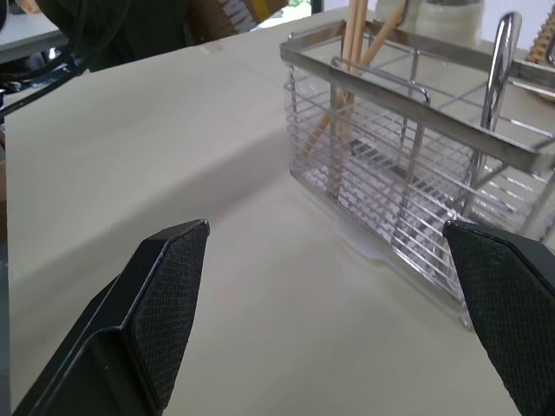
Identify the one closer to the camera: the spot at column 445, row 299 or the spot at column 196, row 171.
The spot at column 445, row 299

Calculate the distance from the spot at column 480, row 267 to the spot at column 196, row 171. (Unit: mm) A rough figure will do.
~336 mm

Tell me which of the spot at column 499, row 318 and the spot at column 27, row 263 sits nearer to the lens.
The spot at column 499, row 318

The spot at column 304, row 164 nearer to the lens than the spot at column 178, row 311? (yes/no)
No

